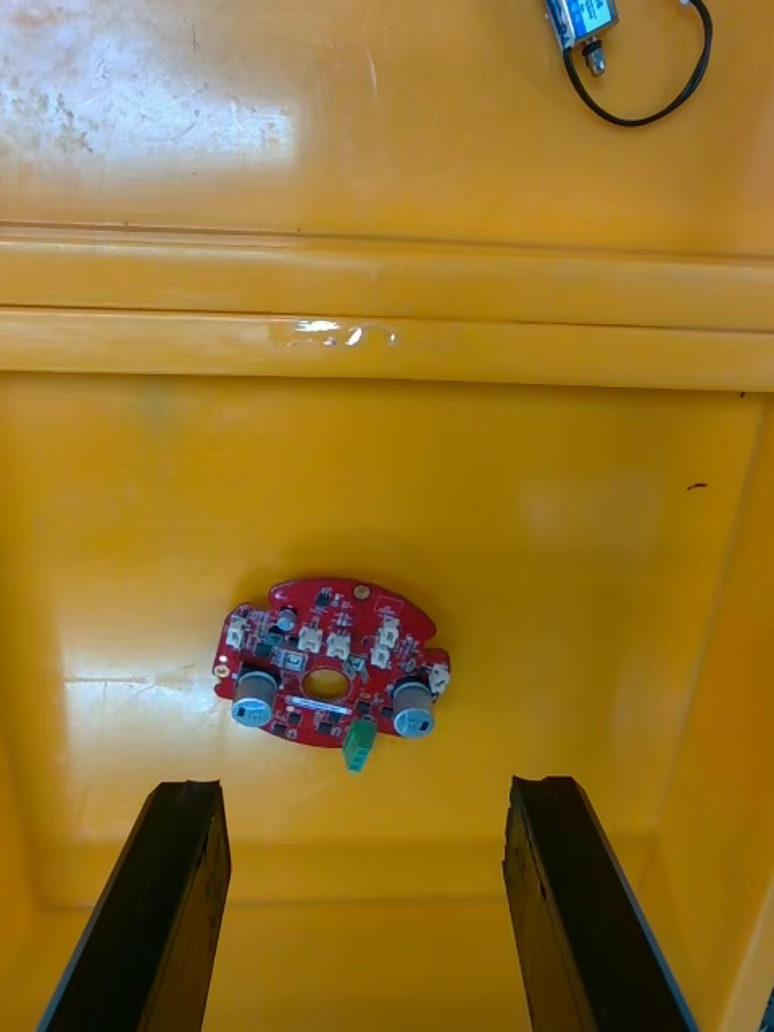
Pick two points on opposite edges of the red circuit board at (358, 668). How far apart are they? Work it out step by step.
Real size: about 9.0 cm
Edge pixels: (222, 634), (443, 690)
Apparent size = sqrt((443 - 222)^2 + (690 - 634)^2) = 228 px
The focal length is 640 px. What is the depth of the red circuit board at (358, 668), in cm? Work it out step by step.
Depth = focal length * real size / apparent size = 640 * 9.0 / 228 = 25.3 cm
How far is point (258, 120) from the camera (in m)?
0.19
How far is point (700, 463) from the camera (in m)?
0.24
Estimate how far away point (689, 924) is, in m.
0.28
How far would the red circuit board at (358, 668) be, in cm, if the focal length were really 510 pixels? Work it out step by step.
Depth = focal length * real size / apparent size = 510 * 9.0 / 228 = 20.1 cm
